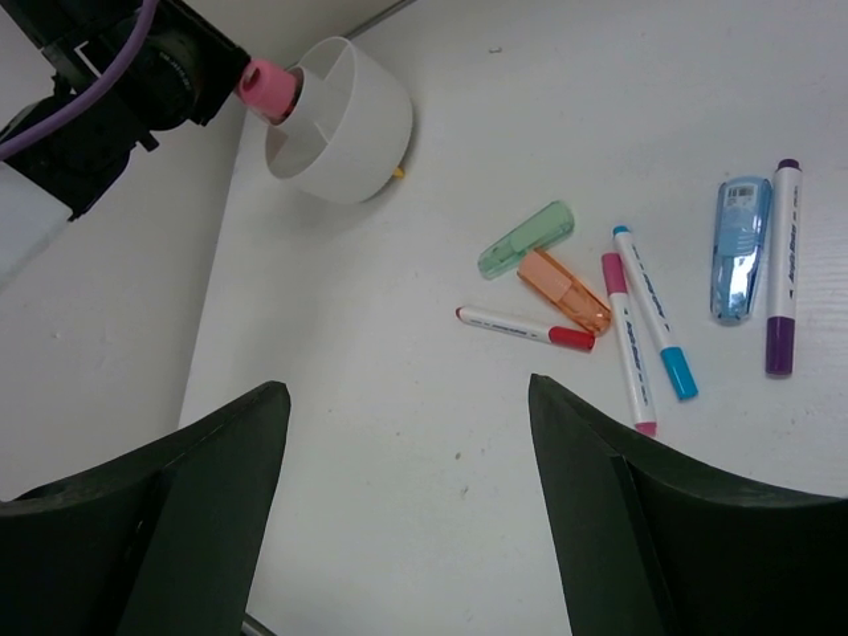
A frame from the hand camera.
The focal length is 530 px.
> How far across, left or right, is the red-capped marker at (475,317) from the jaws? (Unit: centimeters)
right by 4.6
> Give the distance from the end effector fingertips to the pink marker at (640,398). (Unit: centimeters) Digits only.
22.5
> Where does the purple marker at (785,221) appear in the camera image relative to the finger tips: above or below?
above
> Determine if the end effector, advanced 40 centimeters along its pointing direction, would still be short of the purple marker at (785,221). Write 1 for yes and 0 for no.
0
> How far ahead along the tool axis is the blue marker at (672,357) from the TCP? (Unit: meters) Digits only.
0.104
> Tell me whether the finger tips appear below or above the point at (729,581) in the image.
above
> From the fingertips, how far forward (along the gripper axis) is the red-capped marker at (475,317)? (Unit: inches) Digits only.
7.6
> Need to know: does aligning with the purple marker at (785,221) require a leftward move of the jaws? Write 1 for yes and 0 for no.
0
